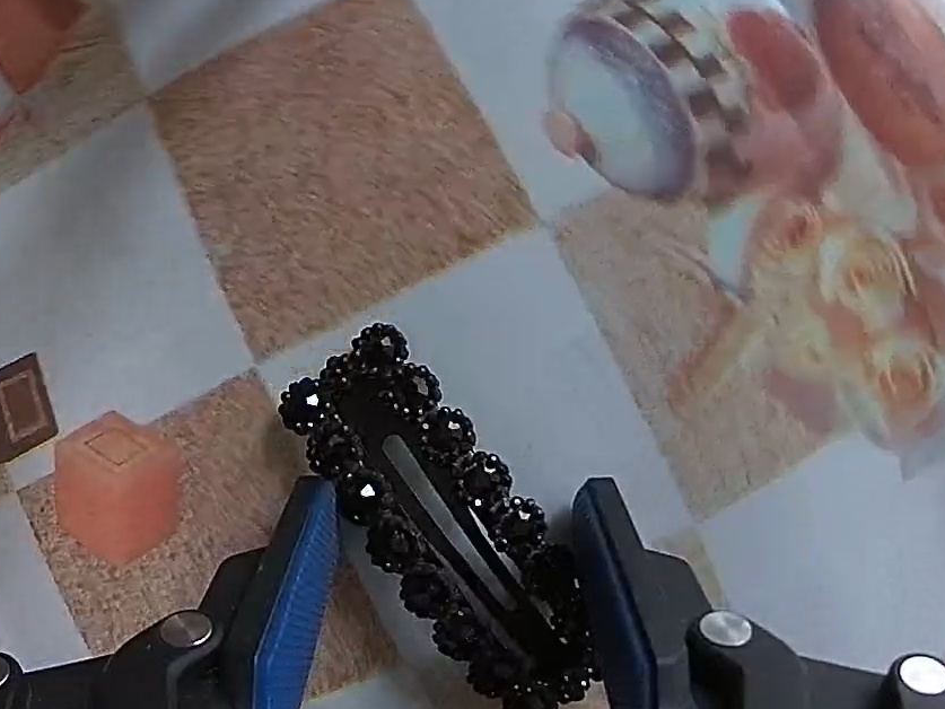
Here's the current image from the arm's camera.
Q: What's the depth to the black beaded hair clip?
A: 0.112 m
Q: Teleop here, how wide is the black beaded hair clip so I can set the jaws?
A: 0.026 m
